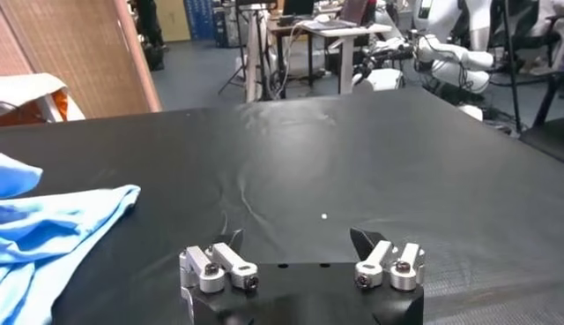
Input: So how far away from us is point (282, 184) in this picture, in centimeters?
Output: About 37.2 centimeters.
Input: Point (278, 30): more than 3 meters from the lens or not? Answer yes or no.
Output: No.
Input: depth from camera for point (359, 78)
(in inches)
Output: About 72.9 inches.
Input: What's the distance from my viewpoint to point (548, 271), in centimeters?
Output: About 24.1 centimeters.
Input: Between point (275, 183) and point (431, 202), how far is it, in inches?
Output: About 7.3 inches.
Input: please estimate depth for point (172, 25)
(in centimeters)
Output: About 602.1 centimeters.
